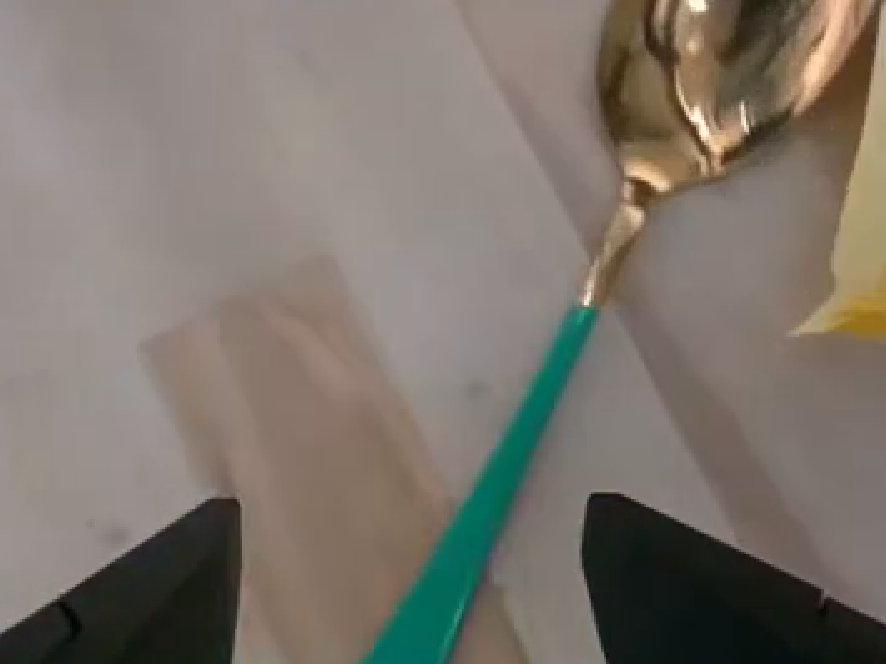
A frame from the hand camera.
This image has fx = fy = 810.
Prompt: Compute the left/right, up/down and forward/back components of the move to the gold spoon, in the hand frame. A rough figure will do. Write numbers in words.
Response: Right sixty-one millimetres, up seventy-one millimetres, forward sixty millimetres.

